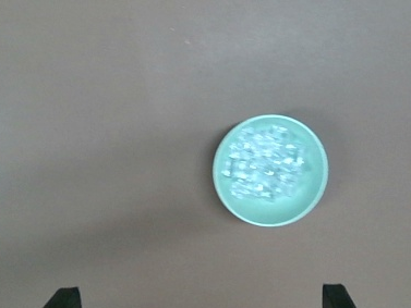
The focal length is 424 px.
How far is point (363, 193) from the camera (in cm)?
56.4
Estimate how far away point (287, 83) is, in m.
0.540
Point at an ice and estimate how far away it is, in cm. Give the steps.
Location: (263, 164)
Edges: (225, 163), (305, 163)
Span in pixels = 305 − 225 = 80 px
Real span ≈ 10.1 cm
Depth = focal length × real span / span in pixels = 424 × 10.1 / 80 = 53.5 cm
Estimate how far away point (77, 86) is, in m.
0.526
